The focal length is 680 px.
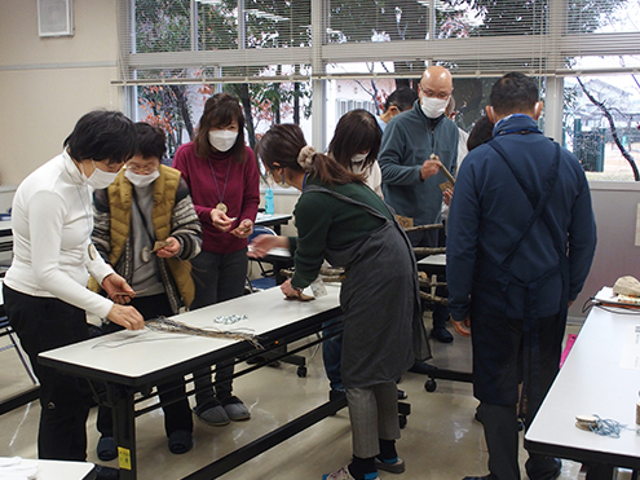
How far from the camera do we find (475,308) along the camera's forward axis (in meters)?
2.62

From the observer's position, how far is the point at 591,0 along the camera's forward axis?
5.21m

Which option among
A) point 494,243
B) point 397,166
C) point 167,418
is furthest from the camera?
point 397,166

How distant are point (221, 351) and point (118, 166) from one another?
0.70 m

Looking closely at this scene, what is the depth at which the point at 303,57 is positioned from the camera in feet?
20.2

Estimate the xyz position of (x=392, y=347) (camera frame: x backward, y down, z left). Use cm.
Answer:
(-261, 41, -28)

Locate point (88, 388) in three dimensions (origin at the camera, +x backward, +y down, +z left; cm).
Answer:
(-239, 52, 82)

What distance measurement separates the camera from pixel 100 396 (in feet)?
7.45

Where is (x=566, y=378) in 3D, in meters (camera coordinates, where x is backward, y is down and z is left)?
(-2.04, 0.41, -0.73)

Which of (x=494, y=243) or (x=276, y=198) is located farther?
(x=276, y=198)

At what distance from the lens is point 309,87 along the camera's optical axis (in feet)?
20.6

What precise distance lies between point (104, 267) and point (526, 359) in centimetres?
161

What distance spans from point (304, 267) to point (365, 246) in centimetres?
25

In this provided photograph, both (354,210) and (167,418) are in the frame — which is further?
(167,418)

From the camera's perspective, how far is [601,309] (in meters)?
2.82

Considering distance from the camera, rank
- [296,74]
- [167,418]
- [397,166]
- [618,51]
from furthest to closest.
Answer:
[296,74], [618,51], [397,166], [167,418]

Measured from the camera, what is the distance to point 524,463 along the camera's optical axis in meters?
3.00

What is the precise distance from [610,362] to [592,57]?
3764mm

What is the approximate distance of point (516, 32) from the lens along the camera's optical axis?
5.44 meters

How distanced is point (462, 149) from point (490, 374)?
8.05 feet

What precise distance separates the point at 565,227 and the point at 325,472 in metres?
1.42

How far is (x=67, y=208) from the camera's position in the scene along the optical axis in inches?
86.4

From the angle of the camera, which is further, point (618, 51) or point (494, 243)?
point (618, 51)
